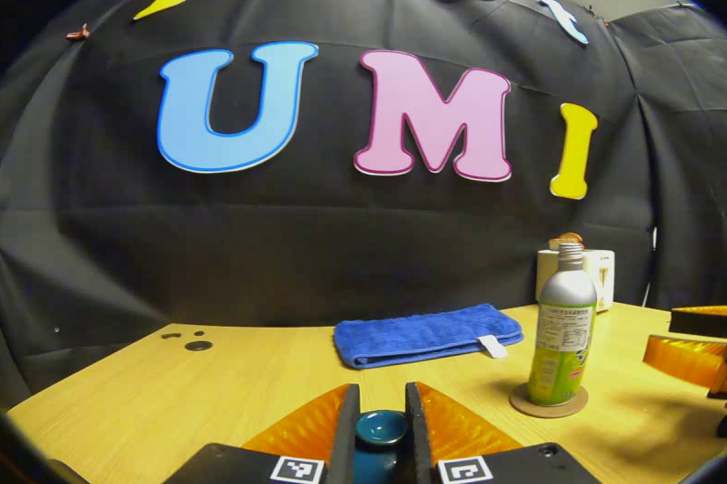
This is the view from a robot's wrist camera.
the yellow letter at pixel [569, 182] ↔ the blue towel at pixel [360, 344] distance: 68.9 centimetres
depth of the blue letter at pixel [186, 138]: 43.5 centimetres
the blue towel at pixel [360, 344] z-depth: 47.4 centimetres
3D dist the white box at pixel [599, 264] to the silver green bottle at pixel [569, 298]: 43.7 centimetres
